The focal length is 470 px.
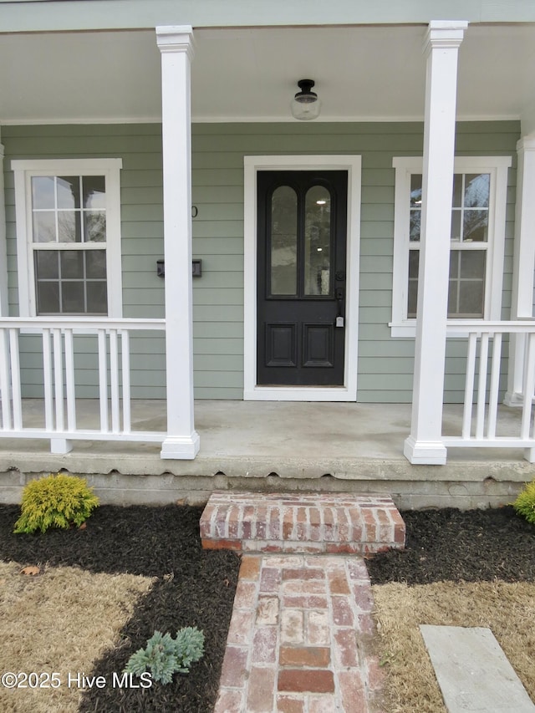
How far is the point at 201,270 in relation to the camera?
4.00m

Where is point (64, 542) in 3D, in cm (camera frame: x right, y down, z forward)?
(-104, 95, 239)

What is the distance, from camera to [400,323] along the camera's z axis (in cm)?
398

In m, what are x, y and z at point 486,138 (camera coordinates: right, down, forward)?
(1.80, -1.80, 3.84)

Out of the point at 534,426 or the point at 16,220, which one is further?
the point at 16,220

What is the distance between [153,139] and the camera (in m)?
3.94

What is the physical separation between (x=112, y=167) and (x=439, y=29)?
106 inches

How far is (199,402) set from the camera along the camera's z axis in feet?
13.2

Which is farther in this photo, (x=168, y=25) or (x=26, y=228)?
(x=26, y=228)

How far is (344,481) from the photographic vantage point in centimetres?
263

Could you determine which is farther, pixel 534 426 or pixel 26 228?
pixel 26 228

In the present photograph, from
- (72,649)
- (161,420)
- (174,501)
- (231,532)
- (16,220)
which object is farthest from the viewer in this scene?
(16,220)

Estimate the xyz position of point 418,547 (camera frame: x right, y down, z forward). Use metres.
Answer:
(0.75, 0.95, 2.31)

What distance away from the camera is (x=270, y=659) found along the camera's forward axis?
165cm

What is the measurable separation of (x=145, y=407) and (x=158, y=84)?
2.41 metres

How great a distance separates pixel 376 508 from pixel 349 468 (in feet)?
0.92

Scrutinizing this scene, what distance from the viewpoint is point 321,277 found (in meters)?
4.04

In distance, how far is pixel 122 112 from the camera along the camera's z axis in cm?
379

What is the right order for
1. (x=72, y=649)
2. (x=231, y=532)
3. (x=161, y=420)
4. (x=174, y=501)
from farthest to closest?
(x=161, y=420)
(x=174, y=501)
(x=231, y=532)
(x=72, y=649)

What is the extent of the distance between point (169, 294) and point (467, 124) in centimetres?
296

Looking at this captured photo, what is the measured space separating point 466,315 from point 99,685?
3610mm

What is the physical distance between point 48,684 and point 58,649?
0.47ft

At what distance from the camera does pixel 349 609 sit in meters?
1.90
